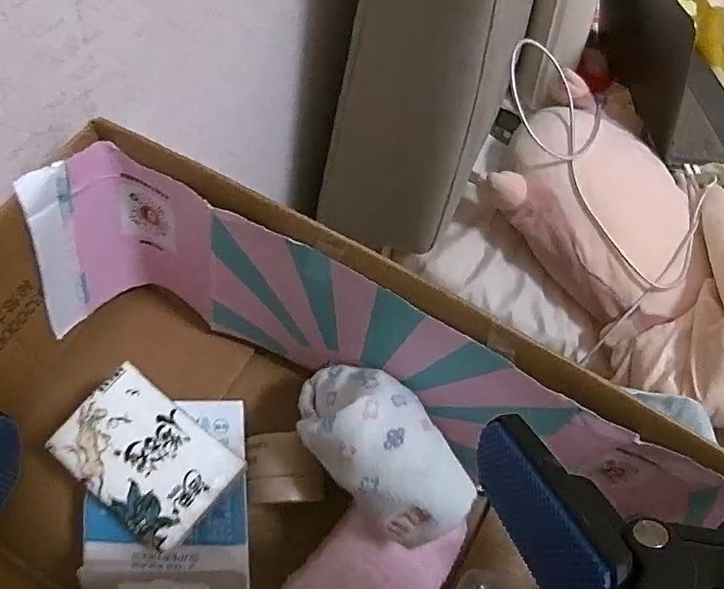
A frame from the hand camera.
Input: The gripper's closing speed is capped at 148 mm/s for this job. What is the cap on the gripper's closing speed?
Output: 148 mm/s
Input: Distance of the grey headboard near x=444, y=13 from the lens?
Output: Around 11.6 inches.
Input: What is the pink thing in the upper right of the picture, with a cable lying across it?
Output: It looks like a pink plush toy.
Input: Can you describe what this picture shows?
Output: An open cardboard box lined with a pink and teal striped strip holds a patterned packet, a blue and white box, a roll of tape and a rolled patterned cloth, with a bed and a pink plush toy behind it and part of a gripper in front.
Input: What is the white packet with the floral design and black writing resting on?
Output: It is resting on a blue and white box.
